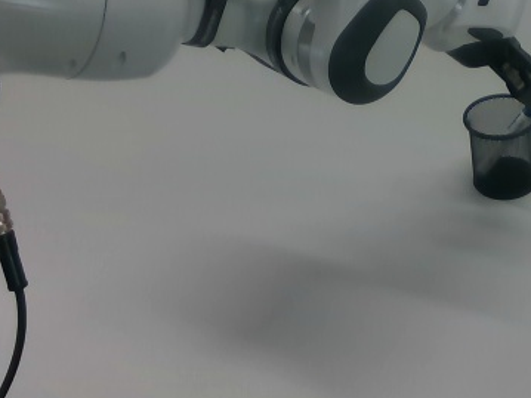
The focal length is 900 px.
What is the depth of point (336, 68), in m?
0.78
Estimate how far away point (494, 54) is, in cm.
90.7
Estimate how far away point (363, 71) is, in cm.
77.5
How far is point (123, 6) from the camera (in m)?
0.61
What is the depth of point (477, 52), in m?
0.90
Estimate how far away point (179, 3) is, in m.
0.65
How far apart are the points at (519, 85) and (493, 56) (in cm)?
4.0
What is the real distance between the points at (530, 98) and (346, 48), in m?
0.25
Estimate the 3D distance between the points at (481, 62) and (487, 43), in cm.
2.7
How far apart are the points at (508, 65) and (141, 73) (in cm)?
40.7
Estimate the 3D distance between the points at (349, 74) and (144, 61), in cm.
19.5
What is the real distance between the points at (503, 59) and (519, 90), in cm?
3.6
